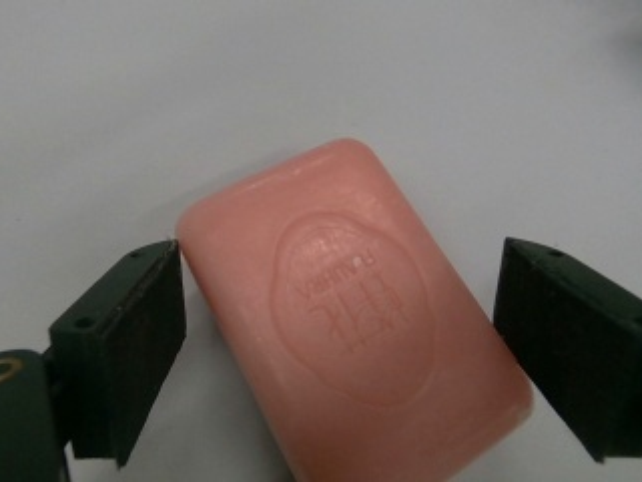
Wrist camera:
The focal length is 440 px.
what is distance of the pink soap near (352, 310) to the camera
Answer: 10 centimetres
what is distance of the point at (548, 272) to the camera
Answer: 8 centimetres
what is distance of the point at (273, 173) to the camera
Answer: 11 centimetres
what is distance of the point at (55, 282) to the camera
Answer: 11 centimetres
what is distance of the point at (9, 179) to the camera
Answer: 12 centimetres
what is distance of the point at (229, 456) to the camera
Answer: 11 centimetres
